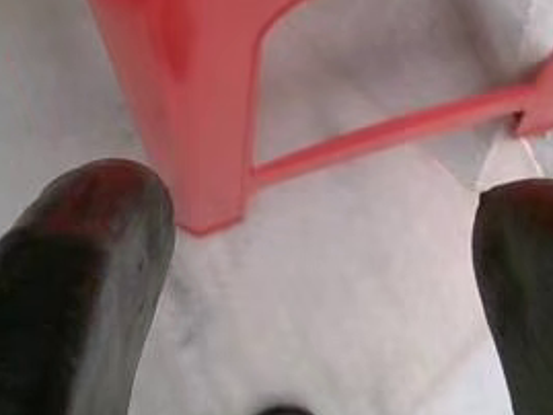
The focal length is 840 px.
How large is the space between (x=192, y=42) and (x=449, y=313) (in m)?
0.432

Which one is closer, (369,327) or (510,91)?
(510,91)

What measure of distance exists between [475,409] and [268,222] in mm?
215

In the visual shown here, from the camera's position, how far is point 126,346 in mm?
83

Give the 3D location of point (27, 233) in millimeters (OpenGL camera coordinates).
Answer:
(-23, -2, -76)

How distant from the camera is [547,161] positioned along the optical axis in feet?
2.217

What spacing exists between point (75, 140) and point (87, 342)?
0.637 m

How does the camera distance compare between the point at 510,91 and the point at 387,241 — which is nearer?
the point at 510,91

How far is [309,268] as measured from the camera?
26.11 inches

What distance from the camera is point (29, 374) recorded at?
2.40 inches

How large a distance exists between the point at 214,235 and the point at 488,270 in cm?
56.9

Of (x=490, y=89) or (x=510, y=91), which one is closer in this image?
(x=510, y=91)

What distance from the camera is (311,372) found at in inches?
25.72

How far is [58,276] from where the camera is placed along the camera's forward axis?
0.070 meters

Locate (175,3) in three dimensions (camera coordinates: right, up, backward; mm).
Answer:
(-31, 63, -252)

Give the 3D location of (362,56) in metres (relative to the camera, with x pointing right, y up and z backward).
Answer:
(0.071, 0.126, -0.685)

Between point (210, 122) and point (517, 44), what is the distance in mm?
390

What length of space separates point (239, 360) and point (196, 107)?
336 mm

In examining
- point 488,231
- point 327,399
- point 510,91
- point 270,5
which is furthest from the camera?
point 327,399

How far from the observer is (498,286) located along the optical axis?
0.098 meters

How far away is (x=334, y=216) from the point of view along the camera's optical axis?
26.32 inches

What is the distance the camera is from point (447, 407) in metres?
0.649

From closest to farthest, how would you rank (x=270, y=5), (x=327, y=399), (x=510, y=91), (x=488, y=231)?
(x=488, y=231) → (x=270, y=5) → (x=510, y=91) → (x=327, y=399)
